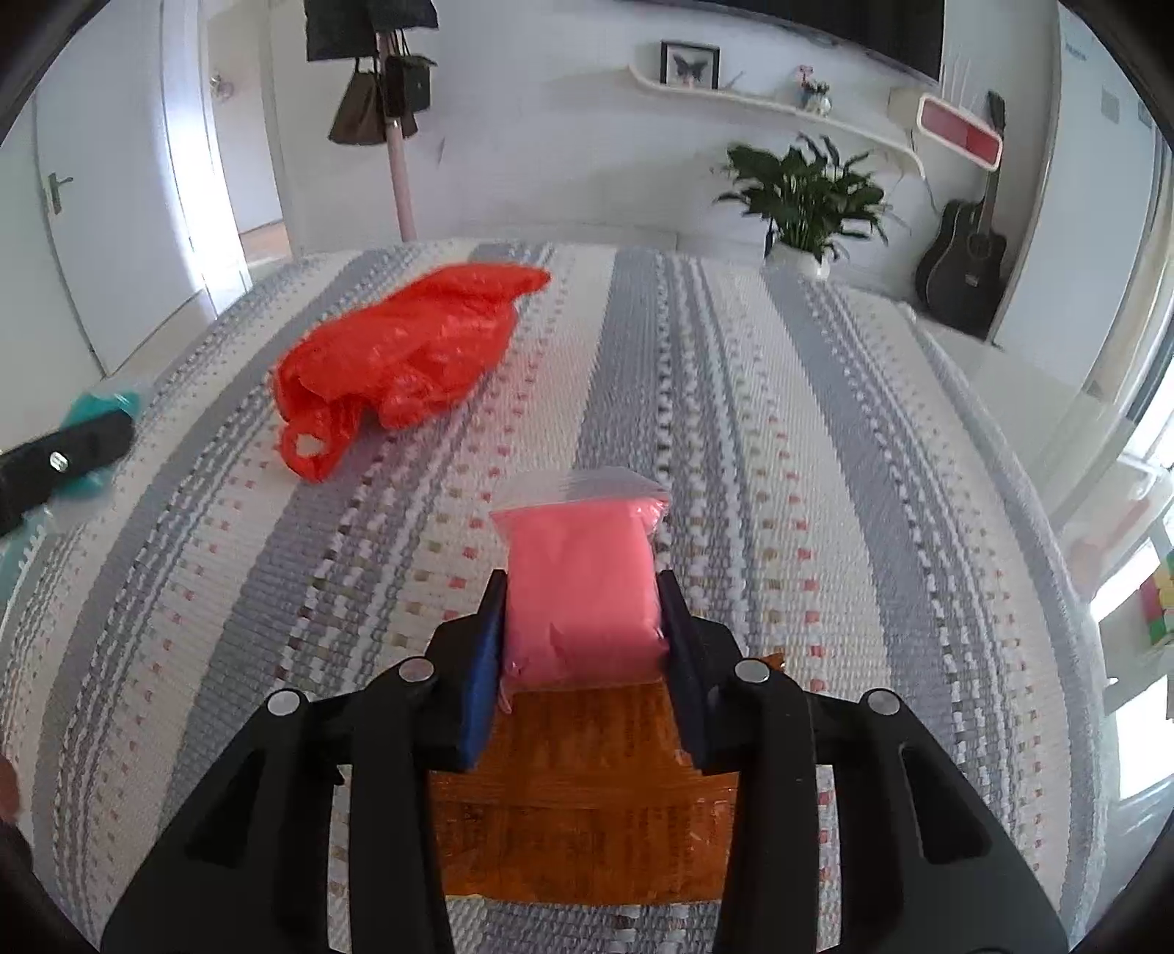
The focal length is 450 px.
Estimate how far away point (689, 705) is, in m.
0.075
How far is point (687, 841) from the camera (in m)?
0.090
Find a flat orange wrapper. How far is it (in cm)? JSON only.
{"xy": [580, 793], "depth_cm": 9.8}
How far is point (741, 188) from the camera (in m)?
1.192
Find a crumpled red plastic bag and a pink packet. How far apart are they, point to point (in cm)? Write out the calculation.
Crumpled red plastic bag: pixel (412, 353), depth ~ 16.6 cm
Pink packet: pixel (580, 544), depth ~ 11.1 cm
Gap across the image ~ 9.5 cm
Depth gap = 16.6 - 11.1 = 5.5 cm
Straight-line distance = sqrt(gap across the image**2 + depth gap**2) = sqrt(9.5**2 + 5.5**2) = 11.0 cm
